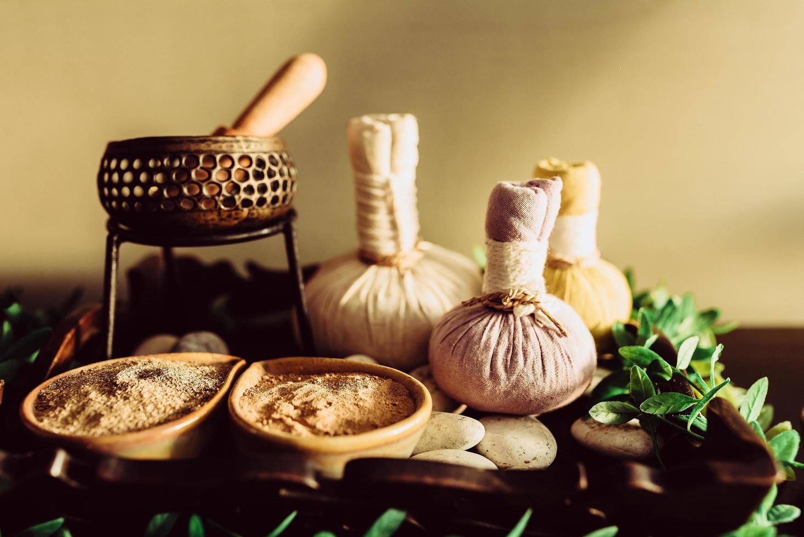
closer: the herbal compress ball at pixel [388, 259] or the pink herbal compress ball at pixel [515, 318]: The pink herbal compress ball
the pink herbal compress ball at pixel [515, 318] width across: 3.4 inches
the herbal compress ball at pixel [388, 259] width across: 4.4 inches
